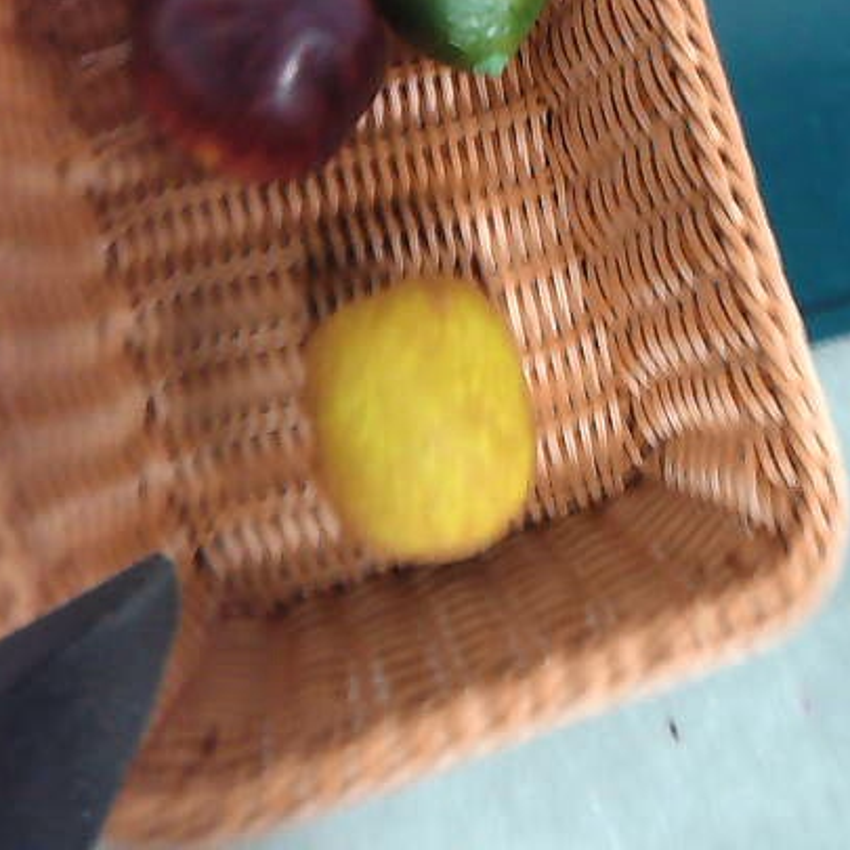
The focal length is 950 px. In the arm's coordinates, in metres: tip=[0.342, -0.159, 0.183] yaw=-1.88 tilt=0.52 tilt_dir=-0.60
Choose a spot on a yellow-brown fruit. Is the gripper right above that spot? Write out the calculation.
Yellow-brown fruit: at (418, 416)
Spot straight below the gripper: (466, 533)
Gap right in the image ~ -0.013 m
Gap up in the image ~ 0.027 m
Image right, in the arm's axes = (cos(yaw), sin(yaw)) = (cos(-1.88), sin(-1.88)) = (-0.304, -0.953)
Image up, in the arm's axes = (-sin(yaw), cos(yaw)) = (0.953, -0.304)
Move = gap right * image right + gap up * image up = -0.013 * (-0.304, -0.953) + 0.027 * (0.953, -0.304) = (0.030, 0.004) m
Goal = tip + move = (0.342, -0.159) + (0.030, 0.004) = (0.372, -0.155) m
Length of the move = sqrt(0.030**2 + 0.004**2) = 0.030 m
Lined up (within 0.02 m)? 0.030 >= 0.02, so no
